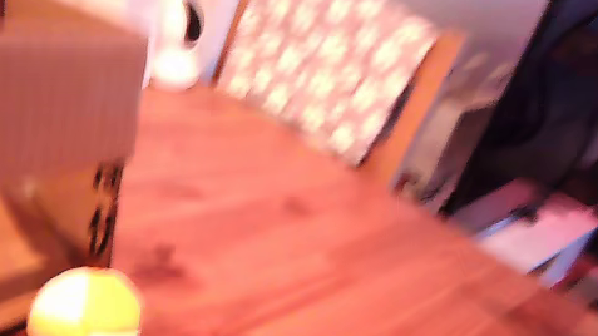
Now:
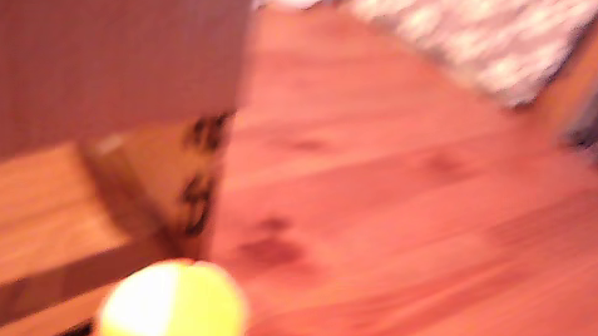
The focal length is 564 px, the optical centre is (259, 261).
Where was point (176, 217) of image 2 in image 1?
[83, 241]
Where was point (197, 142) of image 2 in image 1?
[98, 183]
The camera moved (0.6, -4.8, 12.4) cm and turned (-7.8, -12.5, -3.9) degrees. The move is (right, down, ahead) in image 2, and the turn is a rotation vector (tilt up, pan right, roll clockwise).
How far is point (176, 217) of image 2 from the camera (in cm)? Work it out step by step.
Match in image 1: (83, 241)
Lens distortion: small
Corrected for the turn = (83, 241) rotated by (7.8, 12.5, 3.9) degrees = (214, 158)
Shift in y = 158 - 217 = -59 px
Pixels from centre = 158 - 261 = -103 px
Depth = (focal length * move down - pixels from centre * move ahead) / shift = (564 * (-4.8) - (-103) * 12.4) / (-59) = (-2707.2 - (-1277.2)) / (-59) = -1430 / (-59) = 24.2 cm
